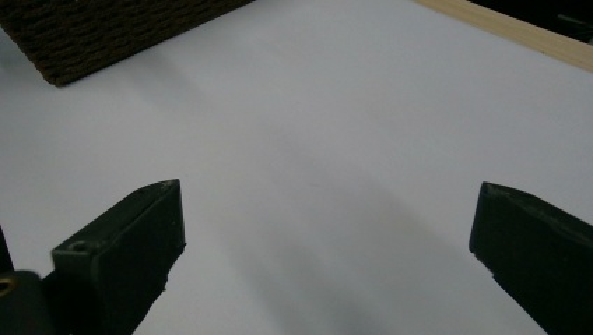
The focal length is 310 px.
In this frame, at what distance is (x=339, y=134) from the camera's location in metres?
0.274

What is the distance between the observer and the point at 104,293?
2.24 inches

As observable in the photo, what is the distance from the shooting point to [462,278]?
0.196 m

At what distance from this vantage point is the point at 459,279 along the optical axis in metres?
0.195

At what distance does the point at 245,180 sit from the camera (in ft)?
0.814

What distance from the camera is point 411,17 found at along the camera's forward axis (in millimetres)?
391

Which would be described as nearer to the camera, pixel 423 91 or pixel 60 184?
pixel 60 184

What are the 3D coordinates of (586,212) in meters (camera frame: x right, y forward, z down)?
(0.210, 0.219, 0.033)

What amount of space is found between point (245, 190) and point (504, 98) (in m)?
0.263

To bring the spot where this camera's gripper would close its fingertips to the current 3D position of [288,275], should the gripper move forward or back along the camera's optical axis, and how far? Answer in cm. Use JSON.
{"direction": "forward", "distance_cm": 8.9}

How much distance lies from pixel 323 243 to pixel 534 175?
17.9 centimetres

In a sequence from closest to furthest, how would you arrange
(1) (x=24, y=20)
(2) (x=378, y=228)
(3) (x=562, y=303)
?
1. (3) (x=562, y=303)
2. (2) (x=378, y=228)
3. (1) (x=24, y=20)

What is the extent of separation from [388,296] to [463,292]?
48 mm

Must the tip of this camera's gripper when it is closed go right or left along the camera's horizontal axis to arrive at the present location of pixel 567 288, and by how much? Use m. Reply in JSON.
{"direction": "right", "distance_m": 0.047}

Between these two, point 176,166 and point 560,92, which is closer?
point 176,166

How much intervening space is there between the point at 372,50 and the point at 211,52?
0.188m

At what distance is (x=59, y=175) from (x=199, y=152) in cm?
12.0

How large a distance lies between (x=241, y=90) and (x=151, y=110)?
0.091 meters

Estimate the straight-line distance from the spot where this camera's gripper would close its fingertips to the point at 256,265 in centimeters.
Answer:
11.8

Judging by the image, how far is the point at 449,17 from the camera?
386 millimetres

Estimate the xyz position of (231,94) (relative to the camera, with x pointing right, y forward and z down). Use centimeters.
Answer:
(-6.6, 31.2, -7.5)

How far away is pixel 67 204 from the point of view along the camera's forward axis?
9.47 inches

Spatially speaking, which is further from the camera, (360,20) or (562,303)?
(360,20)

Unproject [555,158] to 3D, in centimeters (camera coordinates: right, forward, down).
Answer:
(21.4, 24.9, -0.7)

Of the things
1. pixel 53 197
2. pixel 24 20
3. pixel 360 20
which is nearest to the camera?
pixel 53 197

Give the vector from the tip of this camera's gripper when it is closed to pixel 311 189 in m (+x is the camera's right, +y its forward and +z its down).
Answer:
(0.003, 0.129, 0.011)

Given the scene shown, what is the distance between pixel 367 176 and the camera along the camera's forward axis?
0.808 ft
